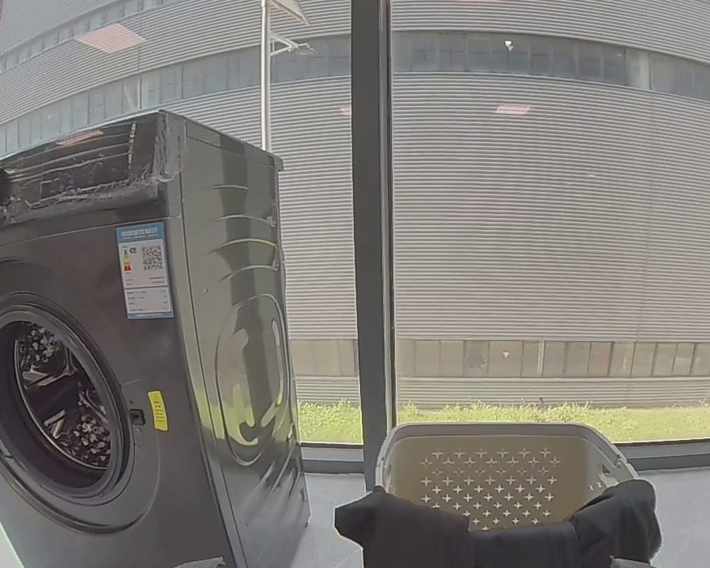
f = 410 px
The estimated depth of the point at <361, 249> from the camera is 94.7 centimeters.
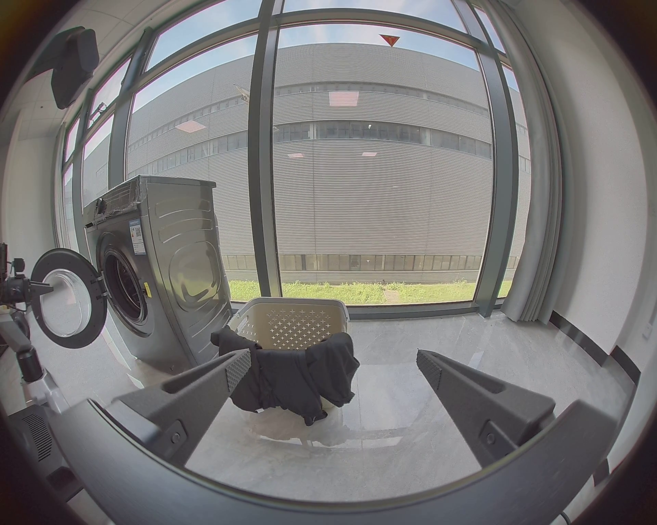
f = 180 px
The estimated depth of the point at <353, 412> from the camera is 53.5 centimeters.
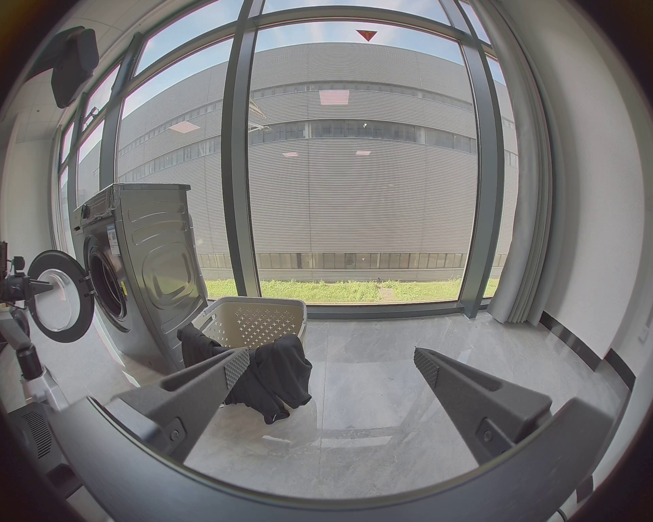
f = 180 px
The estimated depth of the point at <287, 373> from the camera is 39.8 centimeters.
